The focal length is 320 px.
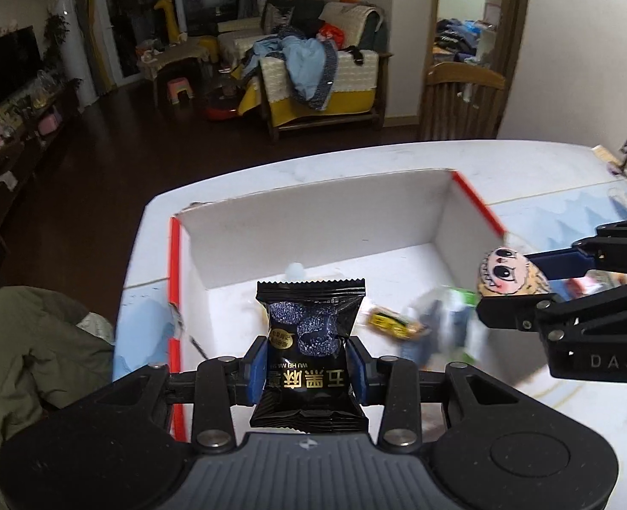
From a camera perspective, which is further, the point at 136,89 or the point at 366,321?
the point at 136,89

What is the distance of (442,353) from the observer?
23.0cm

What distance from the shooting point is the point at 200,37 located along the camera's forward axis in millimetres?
3283

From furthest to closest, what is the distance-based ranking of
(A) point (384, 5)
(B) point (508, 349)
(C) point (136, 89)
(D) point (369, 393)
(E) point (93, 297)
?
(C) point (136, 89), (A) point (384, 5), (E) point (93, 297), (B) point (508, 349), (D) point (369, 393)

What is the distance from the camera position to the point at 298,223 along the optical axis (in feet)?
0.999

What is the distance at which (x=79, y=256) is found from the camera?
53.29 inches

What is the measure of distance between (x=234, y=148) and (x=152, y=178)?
1.827ft

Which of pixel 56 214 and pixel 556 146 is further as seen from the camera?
pixel 56 214

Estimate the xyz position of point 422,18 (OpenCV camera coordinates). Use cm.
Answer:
(72.6, -157.5, 159.7)

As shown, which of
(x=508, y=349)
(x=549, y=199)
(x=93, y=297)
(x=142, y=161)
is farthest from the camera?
(x=142, y=161)

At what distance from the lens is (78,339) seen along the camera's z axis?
0.414 m

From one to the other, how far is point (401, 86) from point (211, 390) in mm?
2316

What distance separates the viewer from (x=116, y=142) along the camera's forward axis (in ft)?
7.154

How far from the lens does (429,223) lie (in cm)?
35.1

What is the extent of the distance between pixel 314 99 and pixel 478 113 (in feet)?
2.880

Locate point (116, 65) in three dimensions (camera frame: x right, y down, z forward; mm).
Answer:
(-2749, -2705, 3267)

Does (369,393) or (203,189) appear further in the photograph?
(203,189)

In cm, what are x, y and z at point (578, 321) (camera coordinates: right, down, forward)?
(11.2, 2.6, 9.7)

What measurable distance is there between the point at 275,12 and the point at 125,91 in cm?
218.0

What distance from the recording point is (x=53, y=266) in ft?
4.315

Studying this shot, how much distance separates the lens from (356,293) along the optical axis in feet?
0.500

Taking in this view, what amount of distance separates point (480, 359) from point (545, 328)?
0.606ft

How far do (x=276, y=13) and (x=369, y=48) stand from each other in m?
1.562
